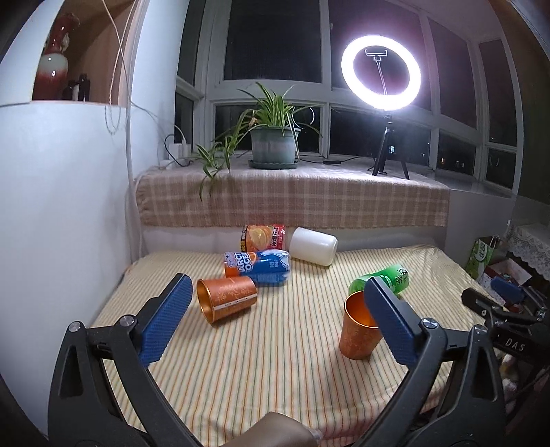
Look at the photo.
In distance from the camera, the white cup at pixel x=316, y=247 compared with the red-orange cup at pixel x=224, y=297 is farther.
Which way the white cup at pixel x=316, y=247 moves to reach the red-orange cup at pixel x=224, y=297, left or right in the image: left.
